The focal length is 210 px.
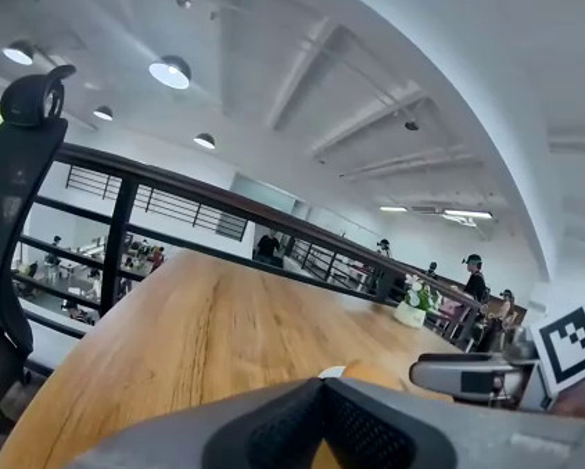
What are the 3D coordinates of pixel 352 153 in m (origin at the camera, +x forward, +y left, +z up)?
(4.954, -1.441, 2.030)

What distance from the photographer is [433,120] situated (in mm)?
2623

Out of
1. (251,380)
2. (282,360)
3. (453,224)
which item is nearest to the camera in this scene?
(251,380)

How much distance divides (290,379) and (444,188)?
525.4cm

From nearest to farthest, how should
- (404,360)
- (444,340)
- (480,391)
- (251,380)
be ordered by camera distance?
(480,391), (251,380), (404,360), (444,340)

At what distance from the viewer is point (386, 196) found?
573.5 centimetres

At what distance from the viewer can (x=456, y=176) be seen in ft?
11.368

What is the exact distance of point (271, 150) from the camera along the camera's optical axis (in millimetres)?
5604

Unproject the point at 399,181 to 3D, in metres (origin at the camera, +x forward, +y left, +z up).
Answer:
(4.834, -2.637, 1.403)

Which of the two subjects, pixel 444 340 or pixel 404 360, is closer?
pixel 404 360

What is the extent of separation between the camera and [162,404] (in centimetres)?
13.3

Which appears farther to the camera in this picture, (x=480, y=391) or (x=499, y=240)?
(x=499, y=240)

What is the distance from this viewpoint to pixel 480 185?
10.457 feet

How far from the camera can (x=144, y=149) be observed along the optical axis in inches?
188.38

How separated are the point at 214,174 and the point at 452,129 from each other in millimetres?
5184

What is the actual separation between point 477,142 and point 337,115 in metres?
3.372

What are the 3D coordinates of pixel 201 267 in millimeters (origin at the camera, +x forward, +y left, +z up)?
(546, 248, -83)

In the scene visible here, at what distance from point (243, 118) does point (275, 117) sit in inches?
37.29

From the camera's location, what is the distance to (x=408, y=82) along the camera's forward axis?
234.8 centimetres

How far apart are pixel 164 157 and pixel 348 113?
445.7 cm

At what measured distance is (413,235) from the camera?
5.209 meters

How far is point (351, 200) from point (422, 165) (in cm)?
251.1

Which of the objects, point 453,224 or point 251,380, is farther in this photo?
point 453,224
